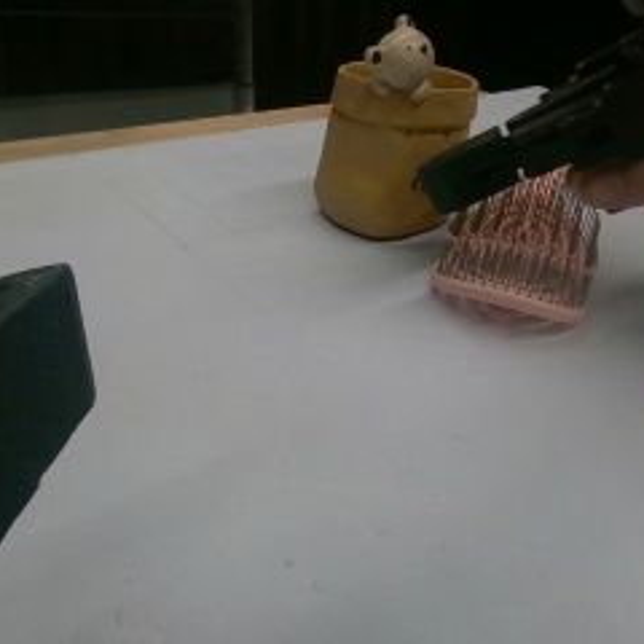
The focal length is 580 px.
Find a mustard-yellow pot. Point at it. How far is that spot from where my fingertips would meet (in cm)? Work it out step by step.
Where the fingertips would meet: pixel (375, 297), depth: about 10.8 cm
Mustard-yellow pot: pixel (390, 148), depth: about 28.7 cm
Forward = object depth - fingertip depth = 28.7 - 10.8 = 17.9 cm
Right of the fingertips: about 1.5 cm
Down from the fingertips: about -8.1 cm
Straight-line distance = sqrt(forward^2 + right^2 + down^2) = sqrt(17.9^2 + 1.5^2 + (-8.1)^2) = 19.7 cm
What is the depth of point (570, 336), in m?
0.26
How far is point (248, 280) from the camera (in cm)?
26.8
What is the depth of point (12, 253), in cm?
26.8
